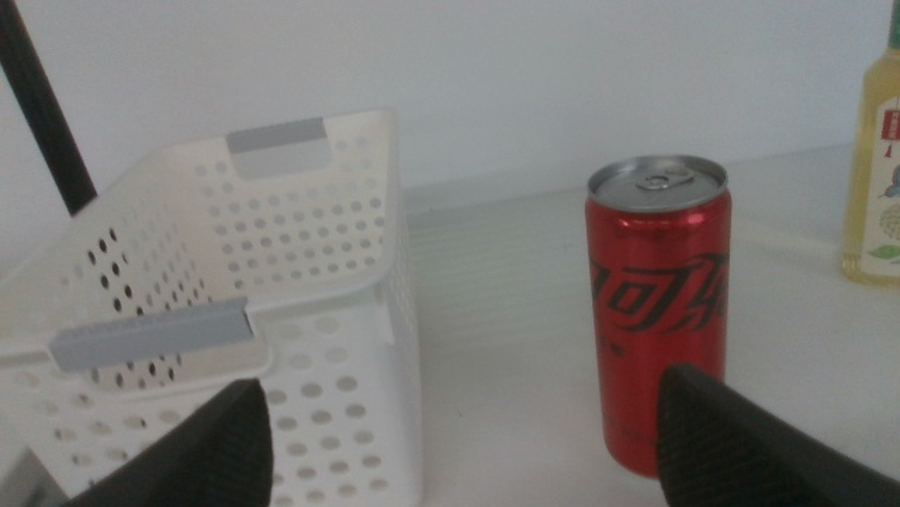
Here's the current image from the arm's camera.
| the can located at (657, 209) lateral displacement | Right by 75 millimetres. |
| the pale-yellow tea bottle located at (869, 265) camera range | 413 millimetres. |
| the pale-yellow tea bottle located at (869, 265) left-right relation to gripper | Right. |
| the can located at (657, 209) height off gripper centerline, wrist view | Up by 1 millimetre. |
